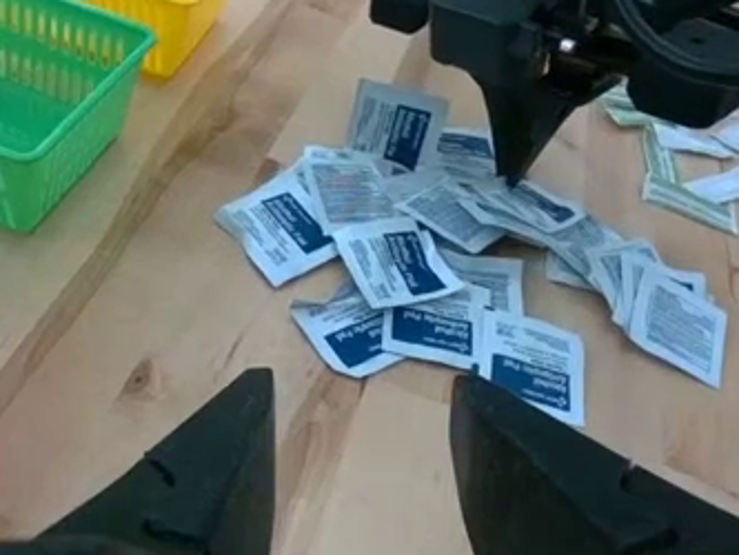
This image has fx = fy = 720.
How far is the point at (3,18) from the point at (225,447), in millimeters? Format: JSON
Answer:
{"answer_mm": 340}
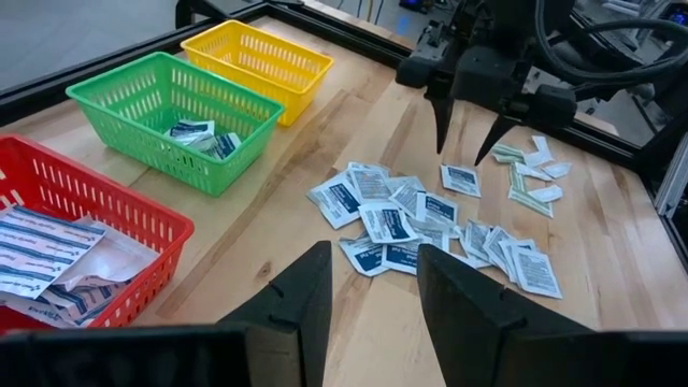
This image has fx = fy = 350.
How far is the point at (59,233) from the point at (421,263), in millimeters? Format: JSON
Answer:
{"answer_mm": 249}
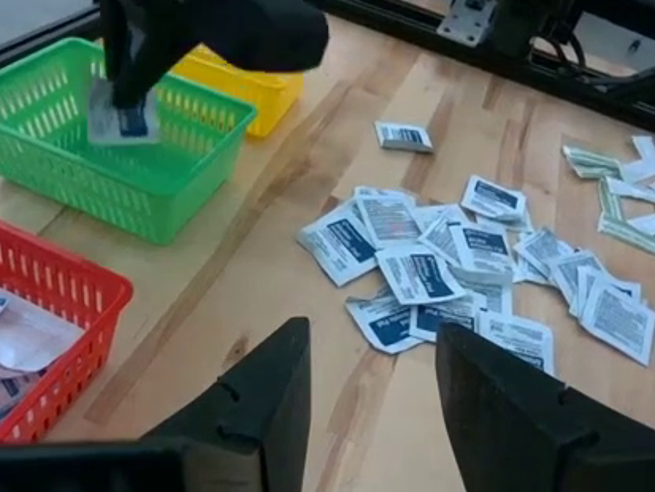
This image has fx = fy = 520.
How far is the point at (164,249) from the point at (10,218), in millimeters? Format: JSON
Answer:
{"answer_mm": 96}
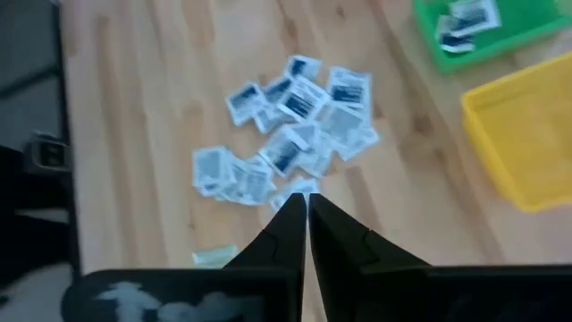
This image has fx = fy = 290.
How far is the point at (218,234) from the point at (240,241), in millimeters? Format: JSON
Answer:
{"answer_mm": 31}
